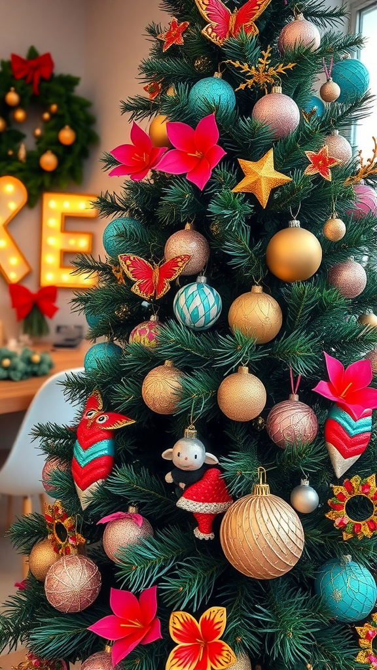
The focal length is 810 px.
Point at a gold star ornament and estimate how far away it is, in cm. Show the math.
Location: (260, 177)
Opposite edges: (233, 192), (273, 166)
Size in pixels = sqrt((273 - 233)^2 + (192 - 166)^2) = 48 px
True size ≈ 6.2 cm
Depth = focal length * true size / size in pixels = 810 * 6.2 / 48 = 104.6 cm
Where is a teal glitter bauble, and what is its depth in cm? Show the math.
Location: (346, 589)
Opposite edges: (327, 561), (365, 616)
Size in pixels = sqrt((365 - 327)^2 + (616 - 561)^2) = 67 px
True size ≈ 8.5 cm
Depth = focal length * true size / size in pixels = 810 * 8.5 / 67 = 102.8 cm
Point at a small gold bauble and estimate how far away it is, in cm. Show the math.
Location: (256, 315)
Opposite edges: (237, 298), (276, 334)
Size in pixels = sqrt((276 - 237)^2 + (334 - 298)^2) = 53 px
True size ≈ 6.9 cm
Depth = focal length * true size / size in pixels = 810 * 6.9 / 53 = 105.5 cm
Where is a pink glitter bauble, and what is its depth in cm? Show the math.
Location: (72, 583)
Opposite edges: (53, 606), (91, 560)
Size in pixels = sqrt((91 - 53)^2 + (606 - 560)^2) = 60 px
True size ≈ 8.0 cm
Depth = focal length * true size / size in pixels = 810 * 8.0 / 60 = 108.0 cm
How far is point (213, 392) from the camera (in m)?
1.043
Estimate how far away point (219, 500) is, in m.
1.029
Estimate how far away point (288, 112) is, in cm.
107.2
